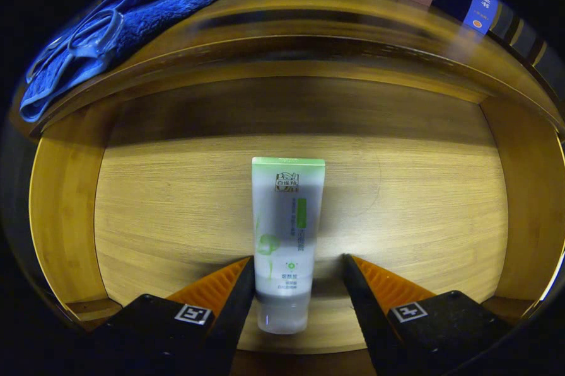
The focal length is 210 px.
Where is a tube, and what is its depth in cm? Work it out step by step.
Location: (286, 303)
Endpoints: (254, 245), (315, 247)
Size in pixels = √((315 − 254)² + (247 − 245)²) = 61 px
True size ≈ 3.6 cm
Distance = focal length × true size / size in pixels = 210 × 3.6 / 61 = 12.4 cm
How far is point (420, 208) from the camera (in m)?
0.148
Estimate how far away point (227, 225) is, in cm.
14.8
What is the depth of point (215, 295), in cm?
8.3
